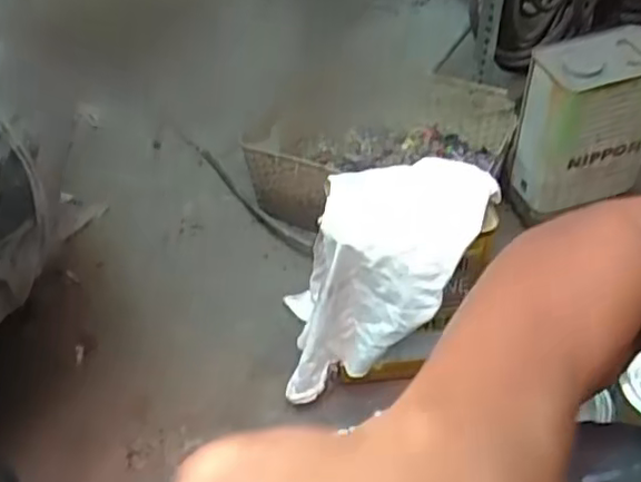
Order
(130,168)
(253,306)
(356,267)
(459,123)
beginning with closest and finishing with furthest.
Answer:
(356,267)
(253,306)
(459,123)
(130,168)

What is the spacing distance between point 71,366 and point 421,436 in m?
0.765

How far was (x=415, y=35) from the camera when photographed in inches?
46.99

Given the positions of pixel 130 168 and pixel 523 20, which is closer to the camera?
pixel 523 20

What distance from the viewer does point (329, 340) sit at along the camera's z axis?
76.0cm

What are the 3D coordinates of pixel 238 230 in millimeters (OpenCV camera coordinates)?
(-120, -14, 1021)

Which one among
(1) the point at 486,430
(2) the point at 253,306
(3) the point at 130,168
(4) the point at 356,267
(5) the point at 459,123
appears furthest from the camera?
(3) the point at 130,168

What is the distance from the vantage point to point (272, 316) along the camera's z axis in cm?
92.1

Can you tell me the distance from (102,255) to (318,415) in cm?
39.3

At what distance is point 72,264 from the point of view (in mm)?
983

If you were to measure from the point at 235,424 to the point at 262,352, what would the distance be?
111mm

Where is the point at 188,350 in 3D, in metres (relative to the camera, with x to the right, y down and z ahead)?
(-0.172, 0.142, 0.897)

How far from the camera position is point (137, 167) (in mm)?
1209

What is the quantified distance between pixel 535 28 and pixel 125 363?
78.4 centimetres

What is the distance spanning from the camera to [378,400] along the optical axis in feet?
2.697

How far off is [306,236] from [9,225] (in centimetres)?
53.7

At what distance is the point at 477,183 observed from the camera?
0.696m

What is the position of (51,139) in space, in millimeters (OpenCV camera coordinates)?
(-436, -164, 1130)

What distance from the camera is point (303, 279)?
0.947 meters

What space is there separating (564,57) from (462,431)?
2.343 ft

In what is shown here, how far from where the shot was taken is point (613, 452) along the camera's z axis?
32.5cm

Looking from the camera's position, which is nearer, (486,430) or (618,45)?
(486,430)

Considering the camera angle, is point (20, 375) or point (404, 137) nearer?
point (20, 375)
